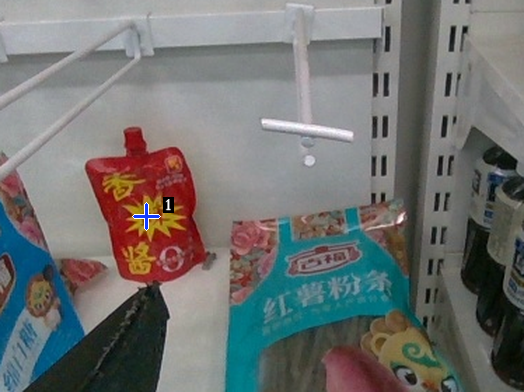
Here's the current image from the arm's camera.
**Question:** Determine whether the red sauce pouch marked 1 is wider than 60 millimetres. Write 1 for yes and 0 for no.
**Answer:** 1

